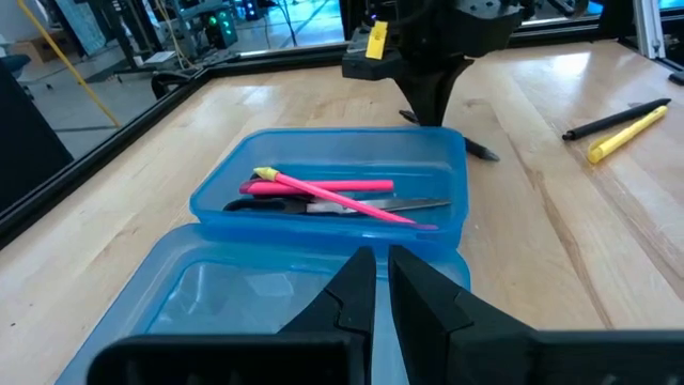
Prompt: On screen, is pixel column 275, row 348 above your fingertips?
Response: No.

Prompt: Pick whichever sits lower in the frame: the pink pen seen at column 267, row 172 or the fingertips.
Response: The fingertips.

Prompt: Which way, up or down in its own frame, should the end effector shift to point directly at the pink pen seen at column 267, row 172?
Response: Down.

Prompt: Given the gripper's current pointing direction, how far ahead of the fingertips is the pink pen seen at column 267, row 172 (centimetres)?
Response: About 20.8 cm.

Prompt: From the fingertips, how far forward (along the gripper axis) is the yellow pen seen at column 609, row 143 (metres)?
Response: About 0.216 m.

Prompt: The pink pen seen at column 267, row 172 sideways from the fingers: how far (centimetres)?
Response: Left by 8.1 cm.

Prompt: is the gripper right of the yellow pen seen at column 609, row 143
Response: No.

